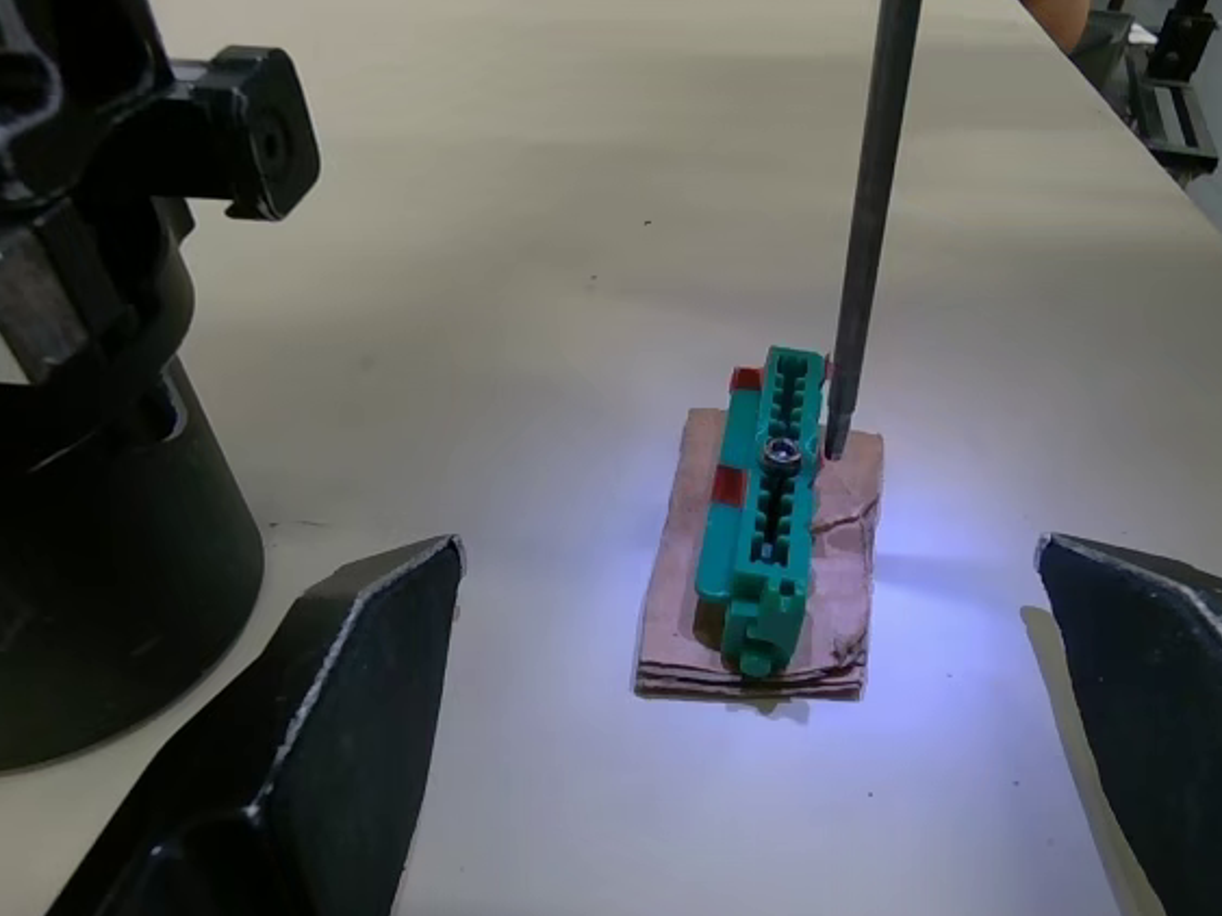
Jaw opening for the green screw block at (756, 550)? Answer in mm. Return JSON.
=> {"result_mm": 12}
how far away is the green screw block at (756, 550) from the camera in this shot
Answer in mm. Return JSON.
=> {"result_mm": 93}
